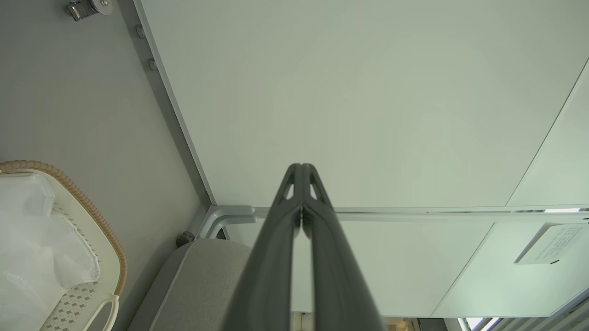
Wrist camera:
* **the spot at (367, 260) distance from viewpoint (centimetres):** 108.8
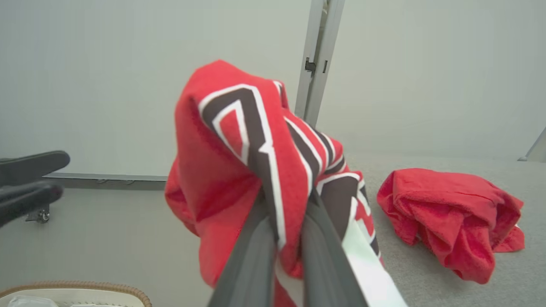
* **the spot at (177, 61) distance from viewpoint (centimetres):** 62.1
